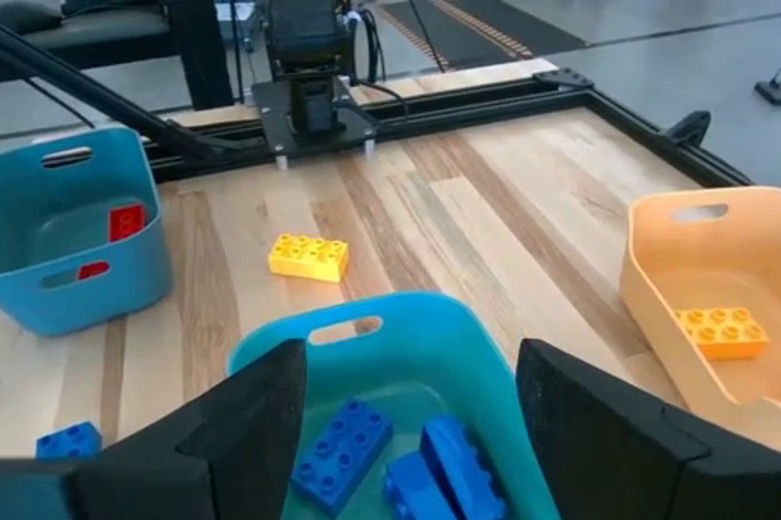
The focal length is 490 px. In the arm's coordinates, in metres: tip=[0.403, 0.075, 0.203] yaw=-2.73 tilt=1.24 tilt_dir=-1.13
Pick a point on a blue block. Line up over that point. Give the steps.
Blue block: at (334, 464)
Going straight down, the gripper lands: below the picture
Gap right in the picture ~ -0.045 m
Gap up in the picture ~ 0.079 m
Picture right, in the arm's axes = (cos(yaw), sin(yaw)) = (cos(-2.73), sin(-2.73)) = (-0.916, -0.400)
Picture up, in the arm's axes = (-sin(yaw), cos(yaw)) = (0.400, -0.916)
Move = gap right * picture right + gap up * picture up = -0.045 * (-0.916, -0.400) + 0.079 * (0.400, -0.916) = (0.073, -0.054) m
Target = tip + move = (0.403, 0.075) + (0.073, -0.054) = (0.476, 0.021) m
Distance to move = sqrt(0.073**2 + (-0.054)**2) = 0.091 m
Lined up before moving (within 0.02 m)? 0.091 >= 0.02, so no
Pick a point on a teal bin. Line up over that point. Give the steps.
Teal bin: at (66, 279)
Going straight down, the gripper lands: below the picture
Gap right in the picture ~ -0.247 m
Gap up in the picture ~ 0.207 m
Picture right, in the arm's axes = (cos(yaw), sin(yaw)) = (cos(-2.73), sin(-2.73)) = (-0.916, -0.400)
Picture up, in the arm's axes = (-sin(yaw), cos(yaw)) = (0.400, -0.916)
Move = gap right * picture right + gap up * picture up = -0.247 * (-0.916, -0.400) + 0.207 * (0.400, -0.916) = (0.309, -0.091) m
Target = tip + move = (0.403, 0.075) + (0.309, -0.091) = (0.712, -0.016) m
Distance to move = sqrt(0.309**2 + (-0.091)**2) = 0.322 m
Lined up before moving (within 0.02 m)? 0.322 >= 0.02, so no
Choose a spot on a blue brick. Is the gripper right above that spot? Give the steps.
Blue brick: at (73, 442)
Going straight down, the gripper lands: below the picture
Gap right in the picture ~ -0.210 m
Gap up in the picture ~ 0.097 m
Picture right, in the arm's axes = (cos(yaw), sin(yaw)) = (cos(-2.73), sin(-2.73)) = (-0.916, -0.400)
Picture up, in the arm's axes = (-sin(yaw), cos(yaw)) = (0.400, -0.916)
Move = gap right * picture right + gap up * picture up = -0.210 * (-0.916, -0.400) + 0.097 * (0.400, -0.916) = (0.231, -0.005) m
Target = tip + move = (0.403, 0.075) + (0.231, -0.005) = (0.634, 0.070) m
Distance to move = sqrt(0.231**2 + (-0.005)**2) = 0.231 m
Lined up (within 0.02 m)? 0.231 >= 0.02, so no
